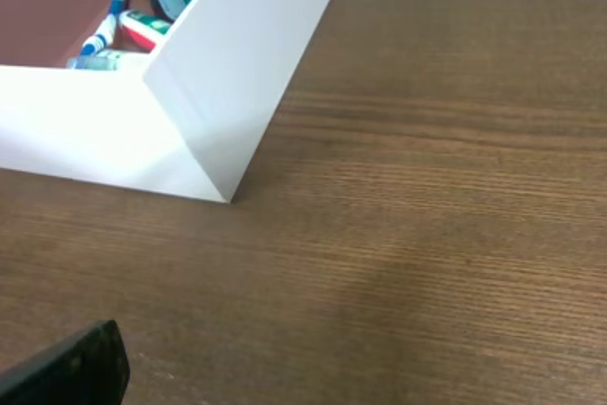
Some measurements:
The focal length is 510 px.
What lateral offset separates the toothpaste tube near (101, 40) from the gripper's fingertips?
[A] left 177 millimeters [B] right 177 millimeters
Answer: [A] left 177 millimeters
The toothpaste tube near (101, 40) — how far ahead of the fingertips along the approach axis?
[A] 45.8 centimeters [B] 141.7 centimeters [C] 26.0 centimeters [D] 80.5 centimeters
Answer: [C] 26.0 centimeters
